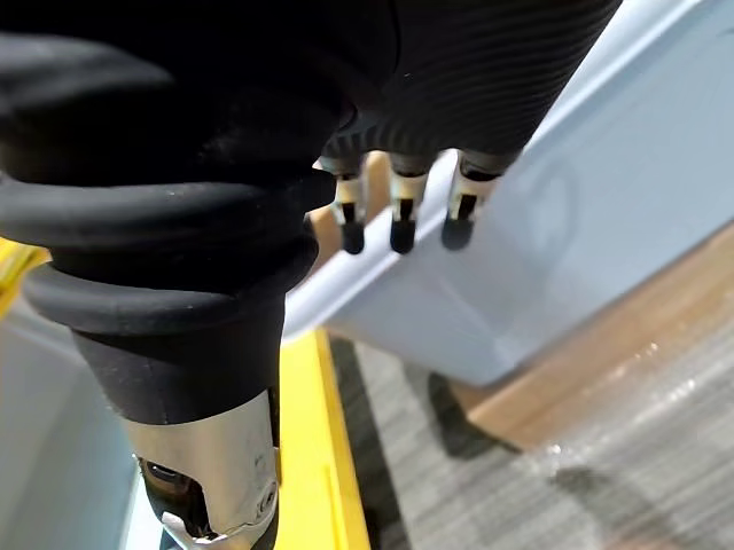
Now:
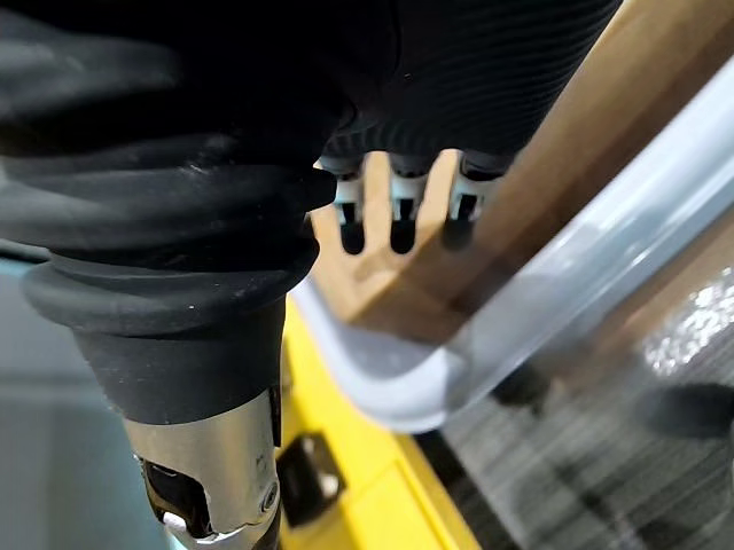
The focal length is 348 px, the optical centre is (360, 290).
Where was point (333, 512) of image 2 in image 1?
hidden
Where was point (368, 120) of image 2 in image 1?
on the gripper
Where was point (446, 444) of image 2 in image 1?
[392, 485]
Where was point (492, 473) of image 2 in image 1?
[423, 524]
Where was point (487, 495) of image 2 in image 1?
[414, 546]
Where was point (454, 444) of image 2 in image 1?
[398, 487]
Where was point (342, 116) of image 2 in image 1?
on the gripper
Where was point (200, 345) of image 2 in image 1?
on the gripper
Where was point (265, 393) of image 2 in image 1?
on the gripper
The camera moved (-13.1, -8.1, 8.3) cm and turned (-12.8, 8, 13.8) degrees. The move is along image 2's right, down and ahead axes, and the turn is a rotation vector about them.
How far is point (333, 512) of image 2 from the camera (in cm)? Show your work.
Same point in image 1: hidden, so can't triangulate
Depth ~ 53.7 cm
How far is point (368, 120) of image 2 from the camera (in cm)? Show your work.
Same point in image 1: it moves with the camera, so can't triangulate
Depth ~ 7.6 cm
